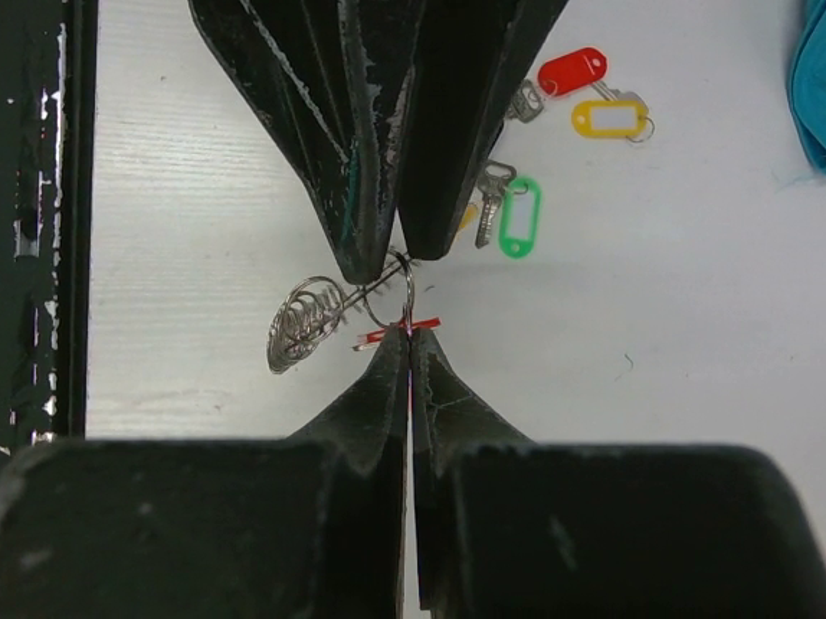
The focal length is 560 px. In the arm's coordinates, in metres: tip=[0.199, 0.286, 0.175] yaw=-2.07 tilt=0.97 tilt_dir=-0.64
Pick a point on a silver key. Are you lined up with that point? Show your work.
Silver key: at (497, 176)
Going straight down, the gripper lands at: (350, 325)
Gap right in the image ~ 0.085 m
Gap up in the image ~ 0.087 m
Image right, in the arm's axes = (cos(yaw), sin(yaw)) = (cos(-2.07), sin(-2.07)) = (-0.479, -0.878)
Image up, in the arm's axes = (-sin(yaw), cos(yaw)) = (0.878, -0.479)
Move = gap right * image right + gap up * image up = 0.085 * (-0.479, -0.878) + 0.087 * (0.878, -0.479) = (0.036, -0.116) m
Goal = tip + move = (0.199, 0.286) + (0.036, -0.116) = (0.235, 0.170) m
Length of the move = sqrt(0.036**2 + (-0.116)**2) = 0.121 m
Lined up (within 0.02 m)? 0.121 >= 0.02, so no
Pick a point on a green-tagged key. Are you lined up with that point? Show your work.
Green-tagged key: at (523, 195)
Going straight down, the gripper lands at: (350, 325)
Gap right in the image ~ 0.101 m
Gap up in the image ~ 0.077 m
Image right, in the arm's axes = (cos(yaw), sin(yaw)) = (cos(-2.07), sin(-2.07)) = (-0.479, -0.878)
Image up, in the arm's axes = (-sin(yaw), cos(yaw)) = (0.878, -0.479)
Move = gap right * image right + gap up * image up = 0.101 * (-0.479, -0.878) + 0.077 * (0.878, -0.479) = (0.019, -0.126) m
Goal = tip + move = (0.199, 0.286) + (0.019, -0.126) = (0.218, 0.160) m
Length of the move = sqrt(0.019**2 + (-0.126)**2) = 0.127 m
Lined up (within 0.02 m)? 0.127 >= 0.02, so no
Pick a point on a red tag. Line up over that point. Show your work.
Red tag: at (567, 72)
Going straight down, the gripper lands at: (350, 325)
Gap right in the image ~ 0.130 m
Gap up in the image ~ 0.153 m
Image right, in the arm's axes = (cos(yaw), sin(yaw)) = (cos(-2.07), sin(-2.07)) = (-0.479, -0.878)
Image up, in the arm's axes = (-sin(yaw), cos(yaw)) = (0.878, -0.479)
Move = gap right * image right + gap up * image up = 0.130 * (-0.479, -0.878) + 0.153 * (0.878, -0.479) = (0.072, -0.187) m
Goal = tip + move = (0.199, 0.286) + (0.072, -0.187) = (0.271, 0.099) m
Length of the move = sqrt(0.072**2 + (-0.187)**2) = 0.200 m
Lined up before moving (within 0.02 m)? 0.200 >= 0.02, so no
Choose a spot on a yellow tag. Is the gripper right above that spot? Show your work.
Yellow tag: at (596, 118)
Going straight down, the gripper lands at: (350, 325)
Gap right in the image ~ 0.149 m
Gap up in the image ~ 0.127 m
Image right, in the arm's axes = (cos(yaw), sin(yaw)) = (cos(-2.07), sin(-2.07)) = (-0.479, -0.878)
Image up, in the arm's axes = (-sin(yaw), cos(yaw)) = (0.878, -0.479)
Move = gap right * image right + gap up * image up = 0.149 * (-0.479, -0.878) + 0.127 * (0.878, -0.479) = (0.040, -0.192) m
Goal = tip + move = (0.199, 0.286) + (0.040, -0.192) = (0.239, 0.094) m
Length of the move = sqrt(0.040**2 + (-0.192)**2) = 0.196 m
Lined up (within 0.02 m)? 0.196 >= 0.02, so no
